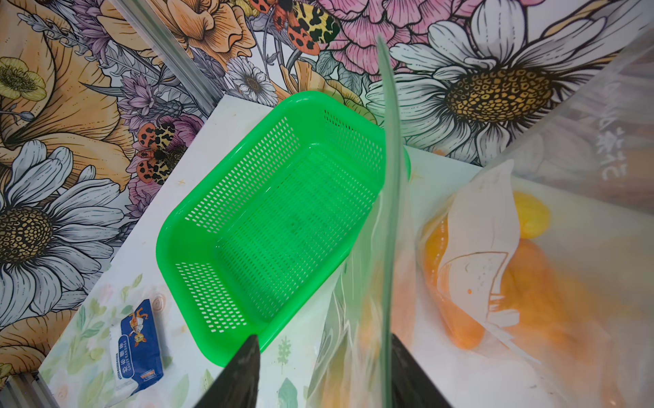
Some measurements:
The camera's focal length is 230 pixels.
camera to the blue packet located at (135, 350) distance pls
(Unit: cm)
38.3 cm.
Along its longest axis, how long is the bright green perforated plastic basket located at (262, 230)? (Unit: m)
0.363 m.
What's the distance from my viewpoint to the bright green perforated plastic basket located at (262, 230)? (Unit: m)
0.427 m.
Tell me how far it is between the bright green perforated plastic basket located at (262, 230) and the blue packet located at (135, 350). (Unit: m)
0.278 m.
